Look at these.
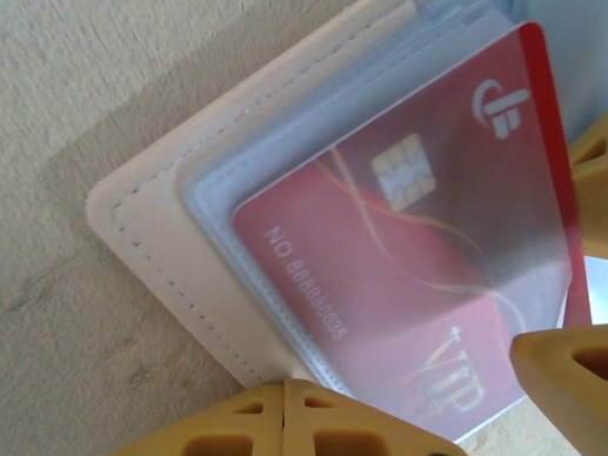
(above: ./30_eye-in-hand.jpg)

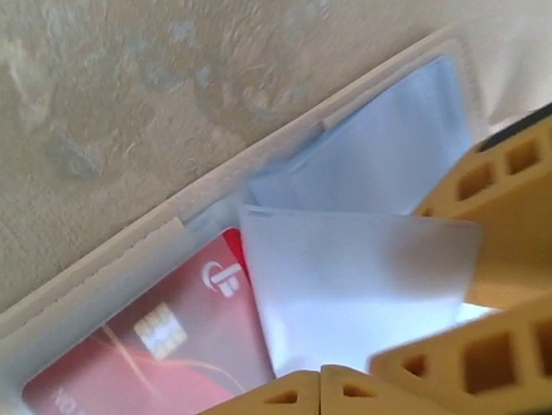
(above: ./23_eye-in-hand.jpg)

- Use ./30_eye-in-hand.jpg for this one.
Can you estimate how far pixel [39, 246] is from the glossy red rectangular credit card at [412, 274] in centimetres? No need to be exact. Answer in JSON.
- {"result_cm": 6}
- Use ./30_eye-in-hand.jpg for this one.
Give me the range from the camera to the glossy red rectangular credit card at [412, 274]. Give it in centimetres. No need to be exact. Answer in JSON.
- {"result_cm": 8}
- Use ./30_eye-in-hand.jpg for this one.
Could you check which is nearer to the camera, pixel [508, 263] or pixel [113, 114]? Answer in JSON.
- {"result": "pixel [113, 114]"}
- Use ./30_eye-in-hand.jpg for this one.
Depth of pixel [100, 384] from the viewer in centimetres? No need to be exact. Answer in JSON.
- {"result_cm": 8}
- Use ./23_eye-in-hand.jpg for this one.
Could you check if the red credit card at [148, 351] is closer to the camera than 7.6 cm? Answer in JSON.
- {"result": false}
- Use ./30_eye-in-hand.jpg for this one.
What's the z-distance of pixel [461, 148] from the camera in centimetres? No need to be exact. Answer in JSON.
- {"result_cm": 7}
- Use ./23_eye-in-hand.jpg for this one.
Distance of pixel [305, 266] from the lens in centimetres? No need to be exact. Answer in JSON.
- {"result_cm": 12}
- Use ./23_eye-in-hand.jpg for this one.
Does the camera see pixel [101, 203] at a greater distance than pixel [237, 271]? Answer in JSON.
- {"result": false}
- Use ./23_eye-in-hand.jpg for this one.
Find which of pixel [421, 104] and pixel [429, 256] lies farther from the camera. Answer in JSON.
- {"result": "pixel [421, 104]"}
